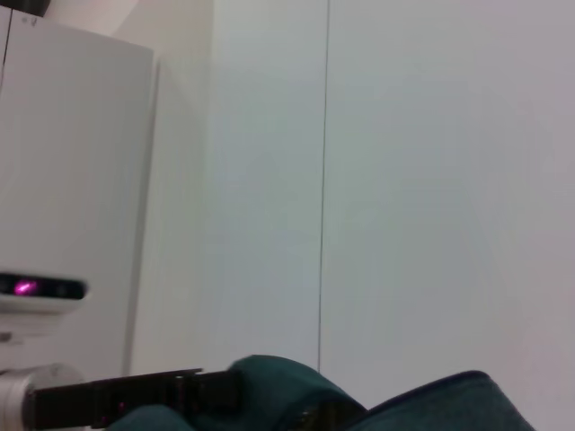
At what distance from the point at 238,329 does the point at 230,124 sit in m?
0.379

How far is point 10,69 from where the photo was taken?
4.163 feet

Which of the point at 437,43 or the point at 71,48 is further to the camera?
the point at 71,48

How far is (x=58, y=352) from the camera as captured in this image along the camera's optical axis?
4.207 feet

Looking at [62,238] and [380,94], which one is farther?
[62,238]

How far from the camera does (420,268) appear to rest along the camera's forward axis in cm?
60.9

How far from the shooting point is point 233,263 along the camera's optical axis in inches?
37.74

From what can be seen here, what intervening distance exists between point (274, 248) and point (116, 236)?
2.135ft

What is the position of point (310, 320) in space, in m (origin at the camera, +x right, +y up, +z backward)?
(0.023, -0.143, -0.757)

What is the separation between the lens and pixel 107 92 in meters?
1.371

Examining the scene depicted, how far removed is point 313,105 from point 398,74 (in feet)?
0.564

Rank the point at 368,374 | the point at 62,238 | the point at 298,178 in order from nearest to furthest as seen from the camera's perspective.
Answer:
the point at 368,374
the point at 298,178
the point at 62,238

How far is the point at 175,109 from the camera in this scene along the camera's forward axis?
1265mm

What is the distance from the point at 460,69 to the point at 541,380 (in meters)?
0.324

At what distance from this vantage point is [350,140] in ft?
2.387

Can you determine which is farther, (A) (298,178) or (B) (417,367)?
(A) (298,178)

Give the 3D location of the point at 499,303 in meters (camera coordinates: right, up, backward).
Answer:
(0.198, -0.083, -0.525)

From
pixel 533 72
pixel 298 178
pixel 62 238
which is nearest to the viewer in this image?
pixel 533 72

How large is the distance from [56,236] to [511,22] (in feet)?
3.623

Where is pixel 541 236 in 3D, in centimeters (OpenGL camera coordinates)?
(22.6, -1.7, -50.0)

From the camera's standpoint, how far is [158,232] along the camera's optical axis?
1283mm

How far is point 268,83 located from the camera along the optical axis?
3.021 feet

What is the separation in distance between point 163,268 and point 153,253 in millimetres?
84
